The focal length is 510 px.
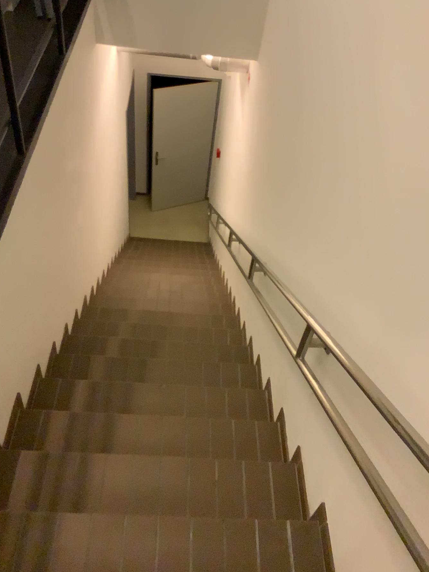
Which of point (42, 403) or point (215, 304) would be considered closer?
point (42, 403)

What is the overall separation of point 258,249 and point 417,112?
206 cm

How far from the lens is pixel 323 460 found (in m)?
1.73

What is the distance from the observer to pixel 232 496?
6.25 feet

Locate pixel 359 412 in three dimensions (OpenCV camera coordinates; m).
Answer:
(0.40, 0.35, 1.43)

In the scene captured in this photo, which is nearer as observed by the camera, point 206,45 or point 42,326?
point 42,326

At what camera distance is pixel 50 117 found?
2.48m

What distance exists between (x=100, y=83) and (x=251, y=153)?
53.8 inches

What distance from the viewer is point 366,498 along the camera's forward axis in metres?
1.35

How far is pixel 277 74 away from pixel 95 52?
1.55m

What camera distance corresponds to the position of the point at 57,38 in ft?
8.49

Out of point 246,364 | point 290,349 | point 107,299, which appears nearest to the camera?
point 290,349

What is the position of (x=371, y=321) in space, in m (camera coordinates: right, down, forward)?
(0.43, 0.10, 1.42)

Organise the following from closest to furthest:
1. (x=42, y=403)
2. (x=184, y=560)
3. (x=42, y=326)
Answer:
(x=184, y=560)
(x=42, y=403)
(x=42, y=326)

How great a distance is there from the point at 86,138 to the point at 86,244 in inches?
29.9

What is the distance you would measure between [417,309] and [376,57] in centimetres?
77

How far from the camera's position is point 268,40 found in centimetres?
340

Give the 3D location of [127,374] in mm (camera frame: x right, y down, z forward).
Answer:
(-474, 476, 2780)

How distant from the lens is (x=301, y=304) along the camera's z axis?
2.15 meters

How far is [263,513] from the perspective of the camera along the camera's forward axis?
1.84 meters

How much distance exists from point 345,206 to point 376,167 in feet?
0.87

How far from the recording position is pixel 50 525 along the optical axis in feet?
5.29

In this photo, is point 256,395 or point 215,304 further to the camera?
point 215,304
